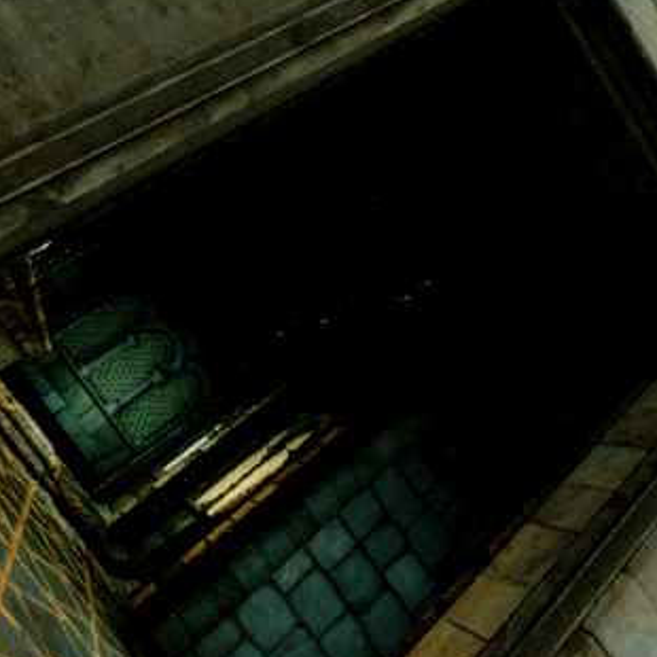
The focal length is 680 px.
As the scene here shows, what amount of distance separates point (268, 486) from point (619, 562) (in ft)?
15.0

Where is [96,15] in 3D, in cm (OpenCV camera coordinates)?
(-74, -103, 221)

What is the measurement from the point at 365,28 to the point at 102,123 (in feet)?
3.79

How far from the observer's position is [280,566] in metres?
6.65

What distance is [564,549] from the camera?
10.8ft

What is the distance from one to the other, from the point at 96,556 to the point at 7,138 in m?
7.04

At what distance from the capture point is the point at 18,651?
3153 millimetres

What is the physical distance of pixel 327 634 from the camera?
22.0ft

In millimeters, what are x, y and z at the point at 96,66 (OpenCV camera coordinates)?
(-735, -851, 2199)

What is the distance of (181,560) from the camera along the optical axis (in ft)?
22.7

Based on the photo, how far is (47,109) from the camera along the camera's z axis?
214 centimetres

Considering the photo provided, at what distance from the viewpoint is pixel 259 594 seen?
6.51 m

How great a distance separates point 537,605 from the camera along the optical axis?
3070mm

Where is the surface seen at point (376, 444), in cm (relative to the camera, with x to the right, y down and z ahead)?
(53, 116, 709)

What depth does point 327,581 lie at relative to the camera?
6.74m

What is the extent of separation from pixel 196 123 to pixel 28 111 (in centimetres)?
57
